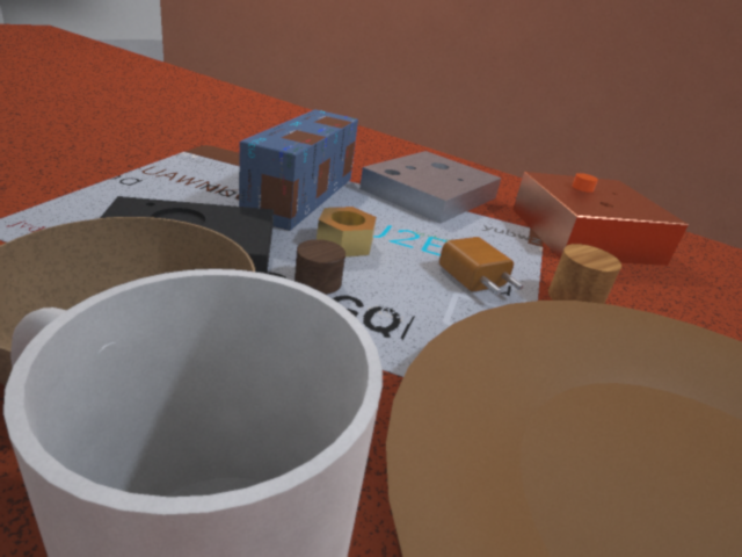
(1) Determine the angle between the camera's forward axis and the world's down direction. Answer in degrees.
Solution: 60 degrees
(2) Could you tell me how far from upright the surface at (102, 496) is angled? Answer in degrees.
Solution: 90 degrees
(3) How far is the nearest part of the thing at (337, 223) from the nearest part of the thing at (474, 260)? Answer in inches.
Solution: 1.9 inches
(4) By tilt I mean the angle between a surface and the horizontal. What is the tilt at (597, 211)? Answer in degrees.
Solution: 1 degree
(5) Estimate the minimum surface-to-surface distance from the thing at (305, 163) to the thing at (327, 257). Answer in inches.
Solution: 2.2 inches
